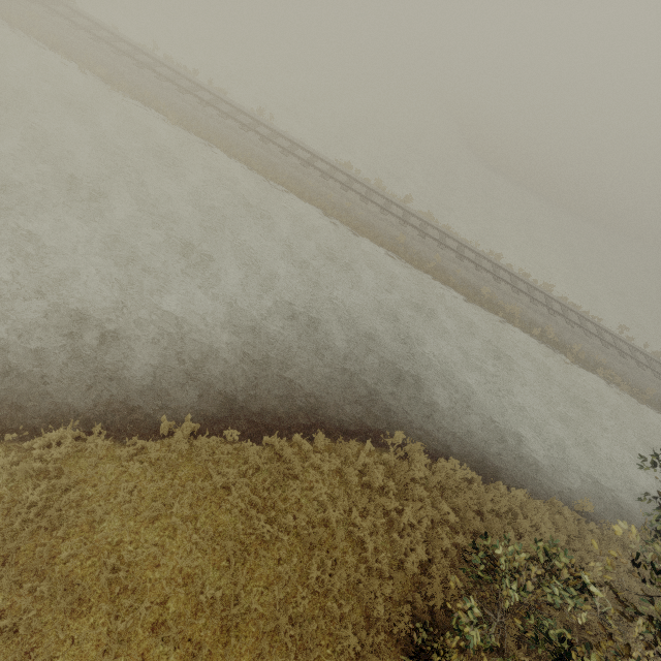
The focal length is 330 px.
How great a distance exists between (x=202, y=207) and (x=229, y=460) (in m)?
11.9

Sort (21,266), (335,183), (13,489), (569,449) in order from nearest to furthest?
(13,489), (21,266), (569,449), (335,183)

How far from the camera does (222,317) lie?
39.7ft

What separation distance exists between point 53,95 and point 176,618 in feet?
74.6

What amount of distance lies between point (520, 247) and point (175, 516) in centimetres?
3247

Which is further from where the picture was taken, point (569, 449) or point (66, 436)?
point (569, 449)

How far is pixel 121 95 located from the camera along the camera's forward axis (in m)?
18.7

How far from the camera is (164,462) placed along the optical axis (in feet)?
26.2

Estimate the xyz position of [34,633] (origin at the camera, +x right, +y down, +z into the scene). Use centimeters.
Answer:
(-538, 551, 600)

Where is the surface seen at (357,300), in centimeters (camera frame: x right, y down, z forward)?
(131, -146, 1580)

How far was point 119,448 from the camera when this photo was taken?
324 inches

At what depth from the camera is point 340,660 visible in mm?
7449

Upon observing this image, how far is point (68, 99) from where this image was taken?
16.8 meters

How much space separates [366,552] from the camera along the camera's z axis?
900 cm

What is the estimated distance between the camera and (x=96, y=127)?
639 inches

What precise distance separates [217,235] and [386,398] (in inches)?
400

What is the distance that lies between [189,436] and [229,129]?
18434mm

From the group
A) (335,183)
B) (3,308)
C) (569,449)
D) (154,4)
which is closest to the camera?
(3,308)

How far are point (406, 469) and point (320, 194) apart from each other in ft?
51.4

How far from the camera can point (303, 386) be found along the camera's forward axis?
1155cm

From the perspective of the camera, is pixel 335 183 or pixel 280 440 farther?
pixel 335 183

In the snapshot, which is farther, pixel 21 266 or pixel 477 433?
pixel 477 433
